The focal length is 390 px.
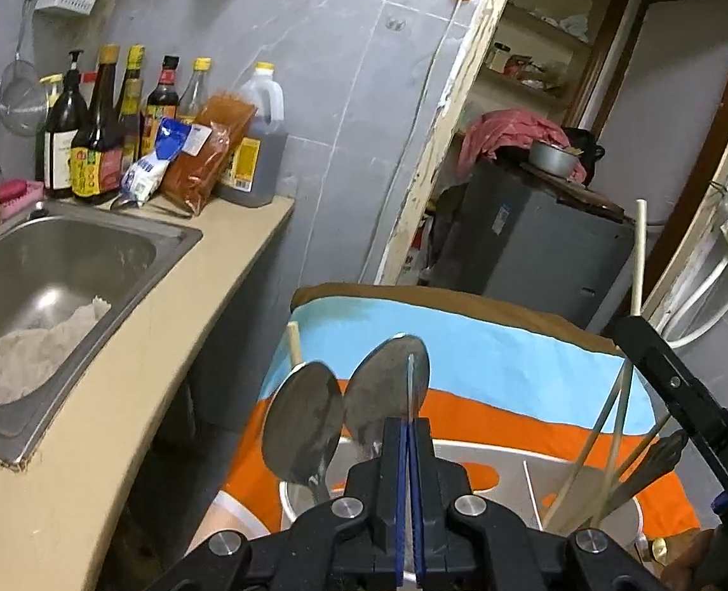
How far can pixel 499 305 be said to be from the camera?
547mm

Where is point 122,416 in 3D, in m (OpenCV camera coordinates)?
(-0.199, 0.092, 0.262)

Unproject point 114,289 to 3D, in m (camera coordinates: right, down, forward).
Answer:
(-0.405, -0.018, 0.538)

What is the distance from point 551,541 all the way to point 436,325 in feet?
1.352

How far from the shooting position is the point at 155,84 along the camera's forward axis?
24.33 inches

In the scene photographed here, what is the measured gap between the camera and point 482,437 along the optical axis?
340mm

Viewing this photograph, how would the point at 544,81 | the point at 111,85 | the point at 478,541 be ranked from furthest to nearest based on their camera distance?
the point at 544,81 > the point at 111,85 > the point at 478,541

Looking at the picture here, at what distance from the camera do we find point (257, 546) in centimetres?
6.8

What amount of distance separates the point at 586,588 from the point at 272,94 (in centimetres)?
69.2

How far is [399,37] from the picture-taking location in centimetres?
58.5

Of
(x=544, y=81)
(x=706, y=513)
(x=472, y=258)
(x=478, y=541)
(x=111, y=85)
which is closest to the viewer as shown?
(x=478, y=541)

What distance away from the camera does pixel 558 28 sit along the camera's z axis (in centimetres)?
146.1

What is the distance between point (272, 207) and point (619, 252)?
3.792 feet

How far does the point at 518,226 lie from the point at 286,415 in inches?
44.53

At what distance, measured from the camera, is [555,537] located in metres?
0.062

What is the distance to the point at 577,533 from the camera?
58mm

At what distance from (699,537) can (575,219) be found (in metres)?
1.167

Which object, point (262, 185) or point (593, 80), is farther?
point (593, 80)

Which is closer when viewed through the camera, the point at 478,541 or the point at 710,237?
the point at 478,541

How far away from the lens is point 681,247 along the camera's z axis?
30.23 inches

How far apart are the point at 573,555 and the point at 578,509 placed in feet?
0.543

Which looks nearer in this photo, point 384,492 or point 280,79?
point 384,492

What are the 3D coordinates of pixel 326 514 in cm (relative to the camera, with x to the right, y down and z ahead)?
(-0.9, 4.6, 7.3)
